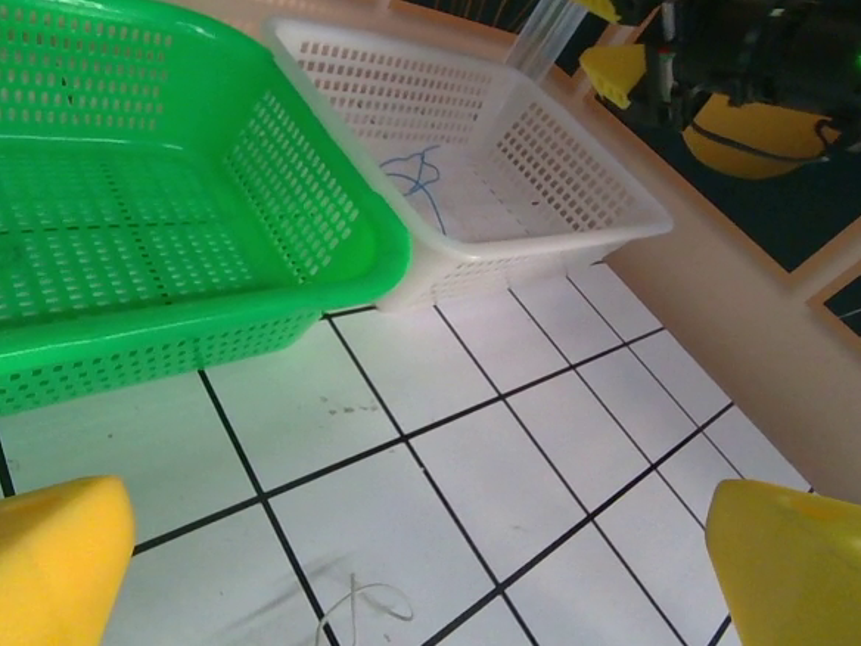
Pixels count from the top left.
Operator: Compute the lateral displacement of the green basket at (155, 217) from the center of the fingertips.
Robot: Approximately 0.171 m to the left.
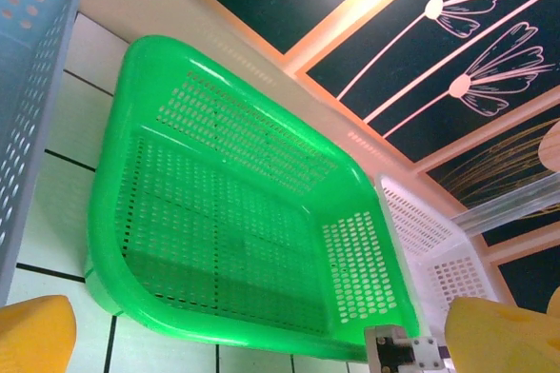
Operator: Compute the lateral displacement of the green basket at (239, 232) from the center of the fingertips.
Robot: Approximately 0.019 m to the left.
